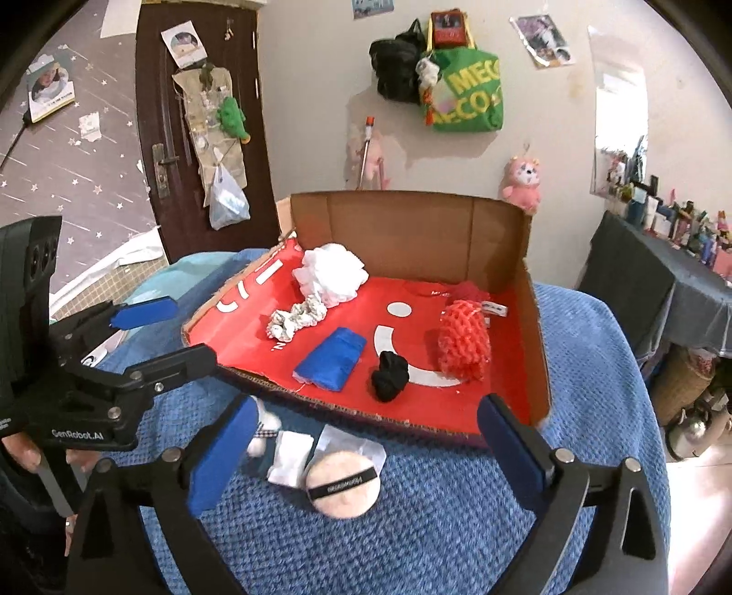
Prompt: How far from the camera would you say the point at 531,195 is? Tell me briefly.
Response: Looks like 0.95 metres.

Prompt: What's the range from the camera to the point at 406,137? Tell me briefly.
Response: 1.09 metres.

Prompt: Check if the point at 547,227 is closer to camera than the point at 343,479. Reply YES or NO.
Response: NO

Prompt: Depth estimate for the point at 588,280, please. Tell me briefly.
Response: 1.03 metres, roughly.

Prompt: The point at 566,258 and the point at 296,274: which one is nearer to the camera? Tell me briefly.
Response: The point at 296,274 is nearer.

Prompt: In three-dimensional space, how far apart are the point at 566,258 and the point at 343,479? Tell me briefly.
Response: ~1.40 metres

